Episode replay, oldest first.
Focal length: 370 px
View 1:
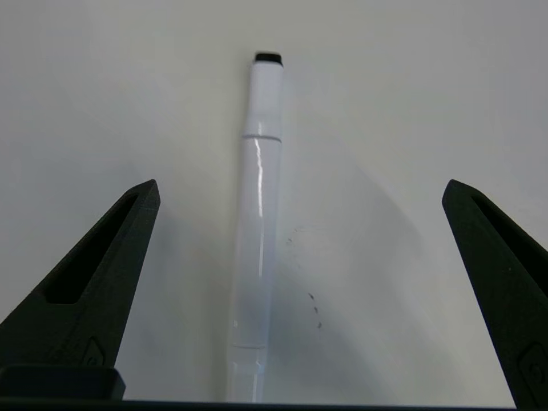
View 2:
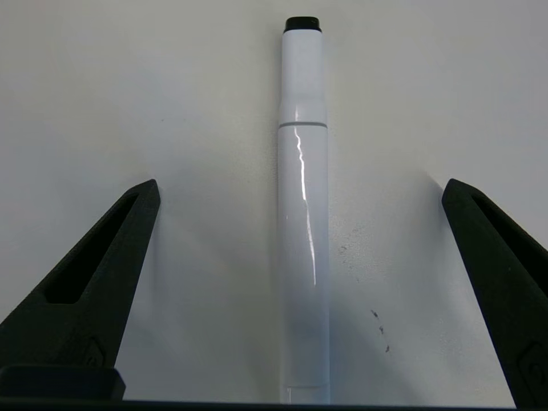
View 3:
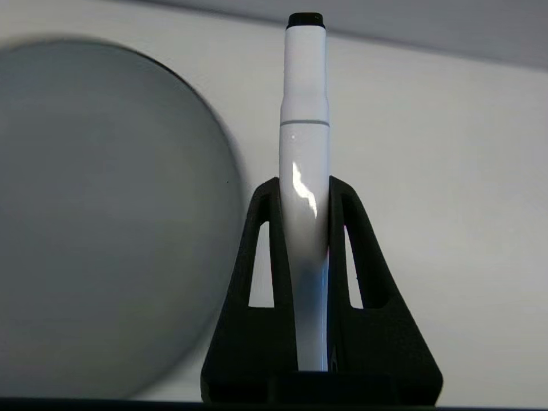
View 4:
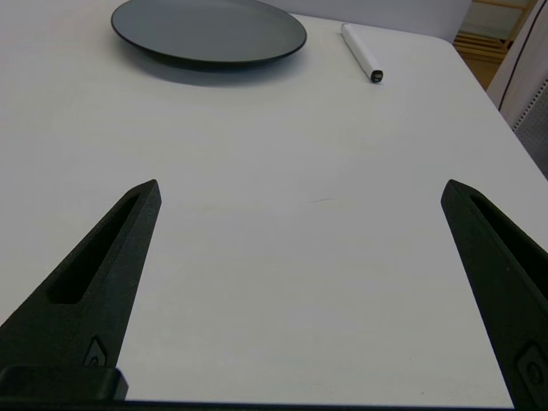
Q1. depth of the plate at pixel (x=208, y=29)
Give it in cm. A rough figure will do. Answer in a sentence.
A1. The estimated depth of the plate at pixel (x=208, y=29) from the camera is 46 cm.

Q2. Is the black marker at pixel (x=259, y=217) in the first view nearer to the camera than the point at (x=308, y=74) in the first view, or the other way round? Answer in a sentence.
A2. Looking at the point at (x=308, y=74) in the first view and the black marker at pixel (x=259, y=217) in the first view, the camera sits closer to the black marker at pixel (x=259, y=217) in the first view.

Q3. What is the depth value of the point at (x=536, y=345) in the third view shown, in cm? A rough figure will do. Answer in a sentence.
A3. The photo places the point at (x=536, y=345) in the third view shown at a depth of 26 cm.

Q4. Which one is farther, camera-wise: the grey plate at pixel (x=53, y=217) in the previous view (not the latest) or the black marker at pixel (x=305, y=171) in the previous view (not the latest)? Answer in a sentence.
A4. From the camera's viewpoint, the farther of the grey plate at pixel (x=53, y=217) in the previous view (not the latest) and the black marker at pixel (x=305, y=171) in the previous view (not the latest) is the grey plate.

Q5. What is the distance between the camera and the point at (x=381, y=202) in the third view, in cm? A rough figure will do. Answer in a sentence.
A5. Looking through the camera, the point at (x=381, y=202) in the third view is about 26 cm away.

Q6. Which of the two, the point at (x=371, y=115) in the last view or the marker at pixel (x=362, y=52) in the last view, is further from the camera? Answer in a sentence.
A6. Measured from the camera, the farther of the point at (x=371, y=115) in the last view and the marker at pixel (x=362, y=52) in the last view is the marker at pixel (x=362, y=52) in the last view.

